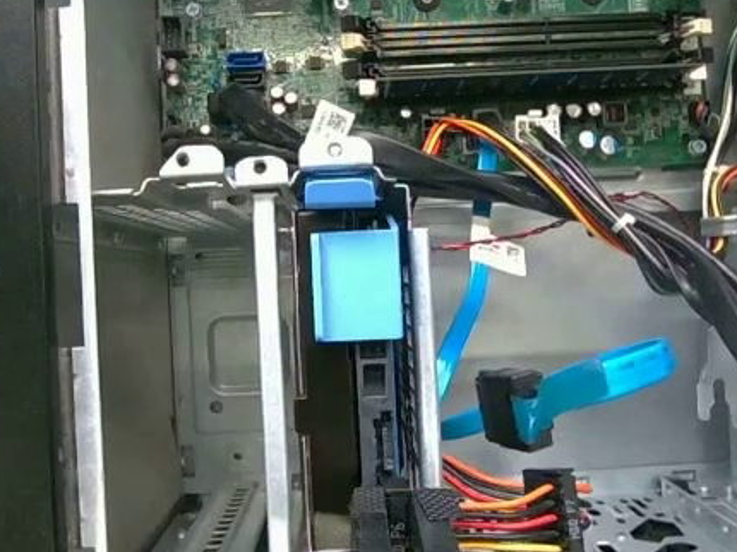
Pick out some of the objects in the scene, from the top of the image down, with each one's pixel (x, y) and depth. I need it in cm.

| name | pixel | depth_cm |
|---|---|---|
| black cable bundle | [237, 107] | 25.2 |
| blue plastic drive caddy | [357, 275] | 16.1 |

